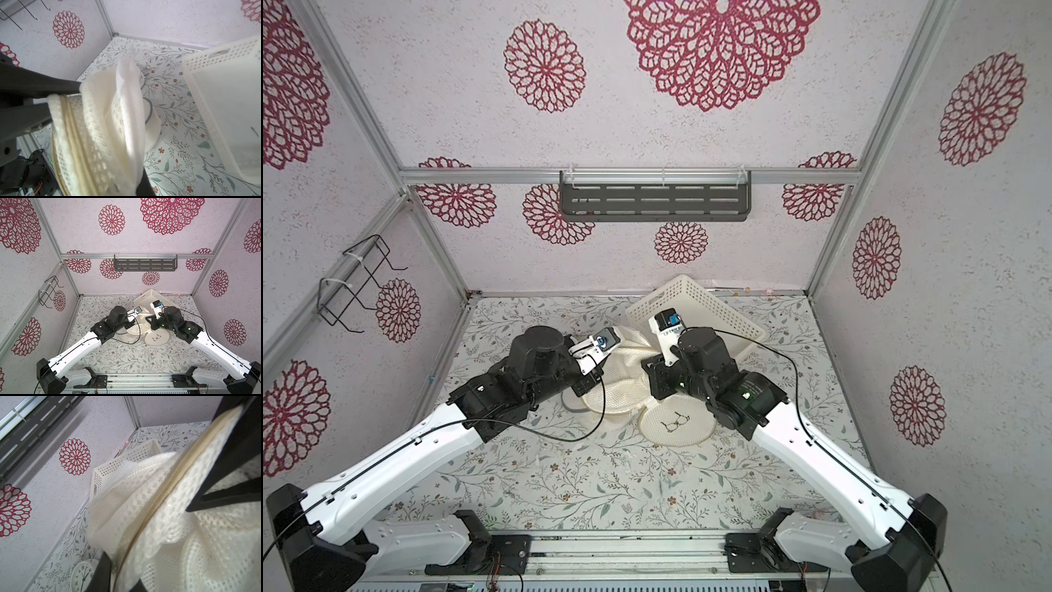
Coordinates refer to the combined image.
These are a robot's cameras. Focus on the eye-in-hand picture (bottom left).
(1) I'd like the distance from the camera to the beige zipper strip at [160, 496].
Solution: Roughly 0.072m.
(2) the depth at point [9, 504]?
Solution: Roughly 0.376m.
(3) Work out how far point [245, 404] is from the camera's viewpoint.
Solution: Roughly 0.074m.
